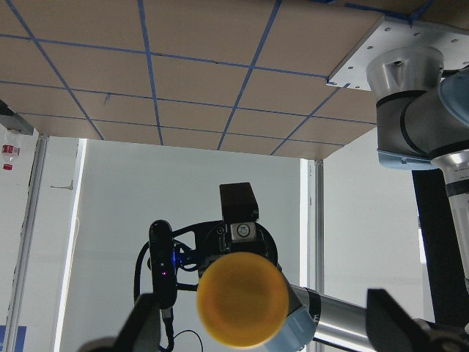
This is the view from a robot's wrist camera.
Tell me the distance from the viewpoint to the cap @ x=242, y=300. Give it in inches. 6.3
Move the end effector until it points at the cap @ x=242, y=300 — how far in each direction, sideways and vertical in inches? 0.3 left and 0.0 down
